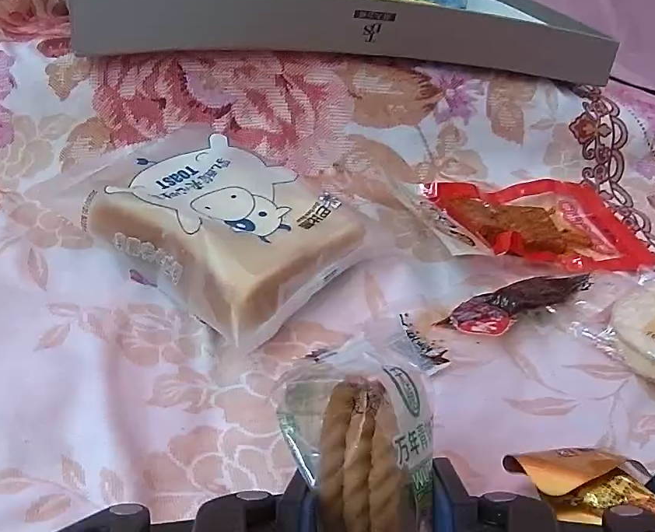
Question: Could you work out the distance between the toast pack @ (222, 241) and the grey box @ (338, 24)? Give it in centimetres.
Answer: Approximately 15.1 centimetres

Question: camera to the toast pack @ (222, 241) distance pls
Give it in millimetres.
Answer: Approximately 222 millimetres

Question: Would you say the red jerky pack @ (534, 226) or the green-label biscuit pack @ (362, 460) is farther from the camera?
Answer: The red jerky pack

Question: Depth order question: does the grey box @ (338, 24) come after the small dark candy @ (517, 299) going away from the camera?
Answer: Yes

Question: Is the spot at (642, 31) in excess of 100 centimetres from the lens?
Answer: No

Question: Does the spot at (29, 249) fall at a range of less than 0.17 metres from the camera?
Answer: No

